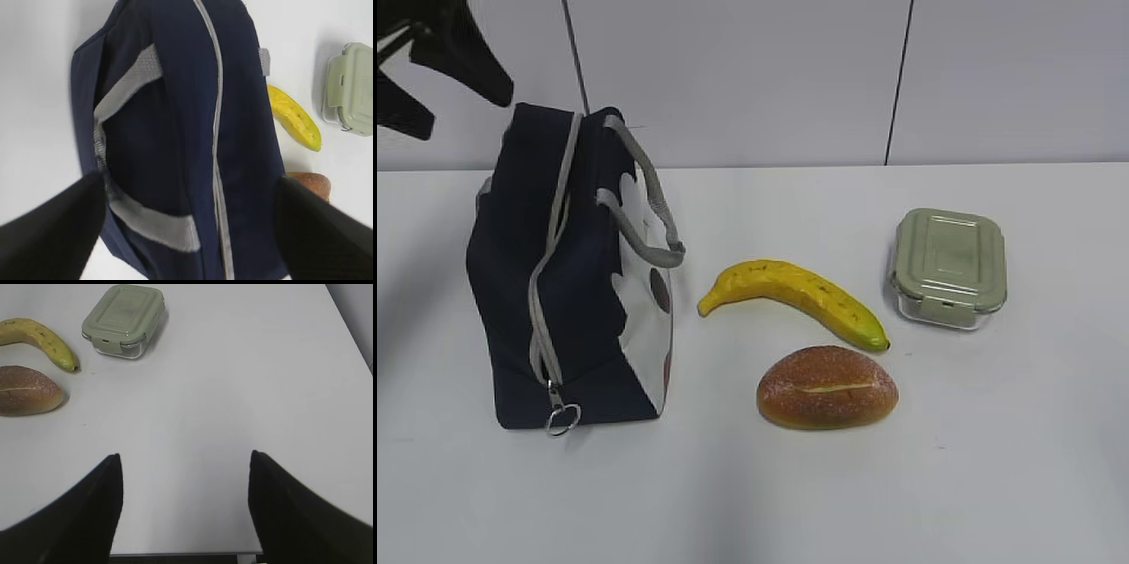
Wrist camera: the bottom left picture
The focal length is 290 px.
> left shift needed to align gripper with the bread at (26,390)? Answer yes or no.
yes
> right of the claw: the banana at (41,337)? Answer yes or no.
no
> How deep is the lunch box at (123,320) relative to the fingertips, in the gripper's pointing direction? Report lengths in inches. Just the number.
14.4
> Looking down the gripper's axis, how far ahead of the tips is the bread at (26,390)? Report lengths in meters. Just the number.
0.262
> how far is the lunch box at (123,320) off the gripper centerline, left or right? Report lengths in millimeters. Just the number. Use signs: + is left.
88
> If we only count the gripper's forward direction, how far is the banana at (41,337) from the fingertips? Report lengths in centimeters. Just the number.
37.5
